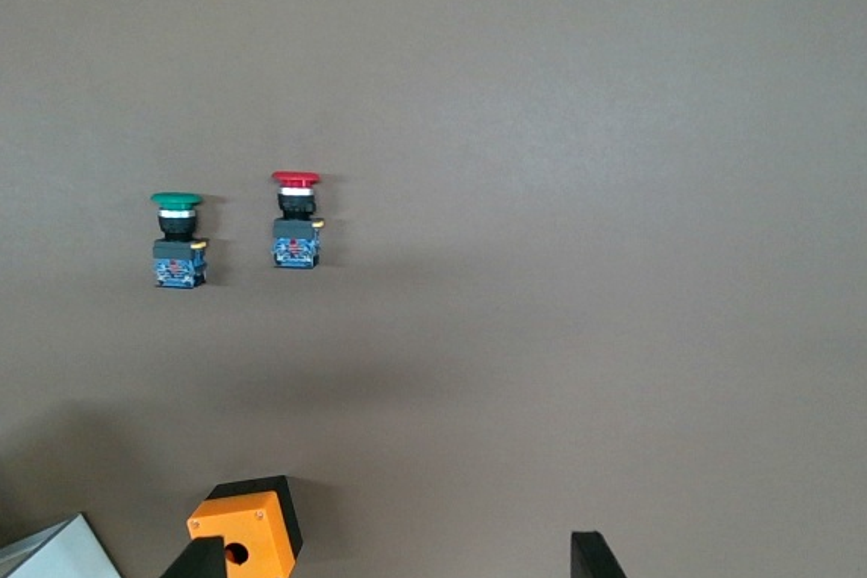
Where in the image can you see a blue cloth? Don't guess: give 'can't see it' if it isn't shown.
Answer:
can't see it
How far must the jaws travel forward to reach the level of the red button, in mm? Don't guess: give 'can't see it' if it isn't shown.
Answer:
330mm.
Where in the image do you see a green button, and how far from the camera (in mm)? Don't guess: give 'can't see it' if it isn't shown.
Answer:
(177, 239), 488mm
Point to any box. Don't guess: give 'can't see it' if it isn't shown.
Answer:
(245, 534)
